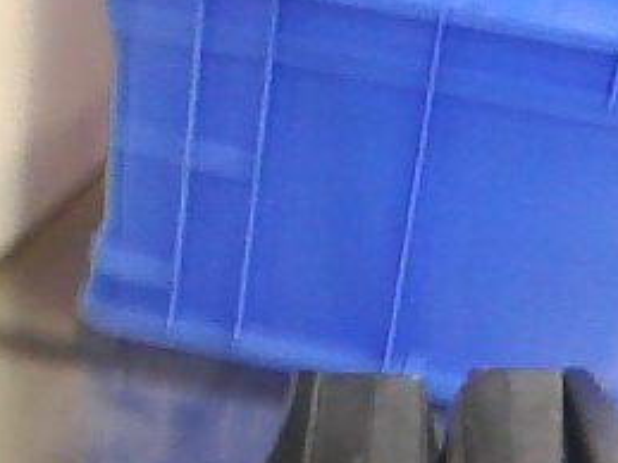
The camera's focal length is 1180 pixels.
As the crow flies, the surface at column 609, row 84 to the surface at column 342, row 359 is 15.9 centimeters.
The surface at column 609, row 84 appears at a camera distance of 44.6 centimeters.
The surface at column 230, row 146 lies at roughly 48.9 centimeters from the camera.
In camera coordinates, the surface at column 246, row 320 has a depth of 51.5 centimeters.
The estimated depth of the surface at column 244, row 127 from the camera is 48.5 centimeters.
